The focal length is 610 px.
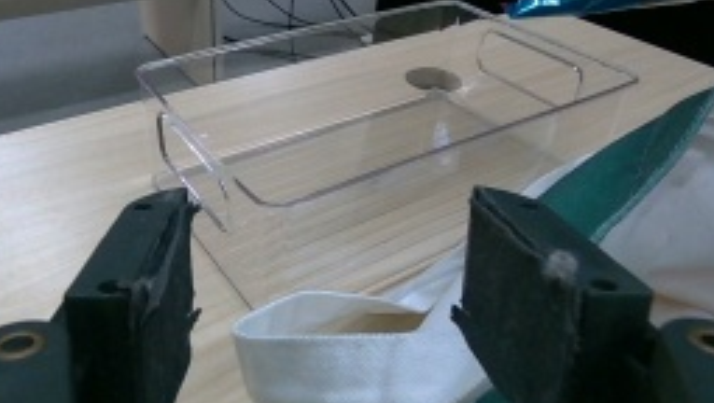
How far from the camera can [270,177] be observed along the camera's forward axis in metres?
0.39

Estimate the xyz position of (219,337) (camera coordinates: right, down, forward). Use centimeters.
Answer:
(-6.6, 6.5, 28.5)

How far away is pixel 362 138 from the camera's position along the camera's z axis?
0.44 meters

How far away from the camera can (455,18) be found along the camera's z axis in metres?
0.46

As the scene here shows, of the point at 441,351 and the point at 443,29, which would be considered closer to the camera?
the point at 441,351

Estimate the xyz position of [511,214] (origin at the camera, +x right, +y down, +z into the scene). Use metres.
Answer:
(0.023, 0.002, 0.097)

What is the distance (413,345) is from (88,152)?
0.32 meters

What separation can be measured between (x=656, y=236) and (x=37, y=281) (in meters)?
0.29

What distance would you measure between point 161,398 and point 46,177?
1.123 feet

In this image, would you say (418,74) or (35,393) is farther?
(418,74)

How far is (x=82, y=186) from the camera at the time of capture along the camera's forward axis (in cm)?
36.6

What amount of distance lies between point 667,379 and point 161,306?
57mm

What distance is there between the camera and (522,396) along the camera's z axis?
8.8 cm

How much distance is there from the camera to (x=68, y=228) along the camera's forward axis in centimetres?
33.3

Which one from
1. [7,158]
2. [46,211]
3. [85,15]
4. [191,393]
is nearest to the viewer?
[191,393]

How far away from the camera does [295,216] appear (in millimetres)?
257

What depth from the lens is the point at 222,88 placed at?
0.39 metres
